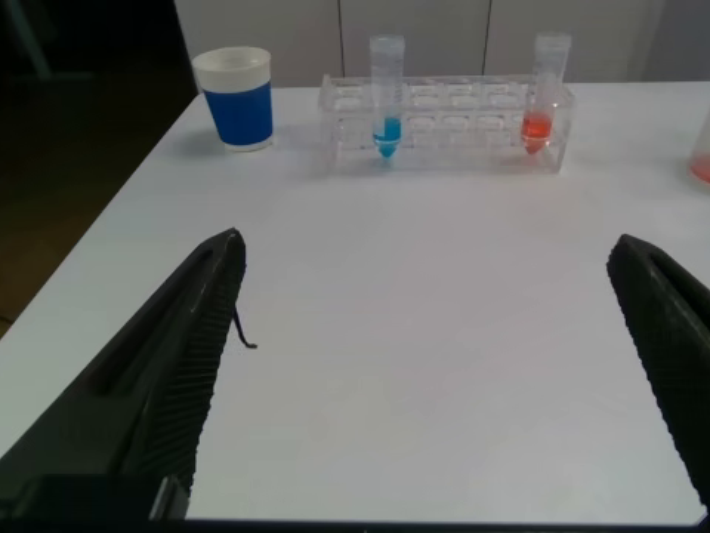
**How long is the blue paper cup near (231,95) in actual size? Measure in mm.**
107 mm

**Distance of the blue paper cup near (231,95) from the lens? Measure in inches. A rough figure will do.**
19 in

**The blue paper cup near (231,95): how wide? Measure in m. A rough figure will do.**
0.06 m

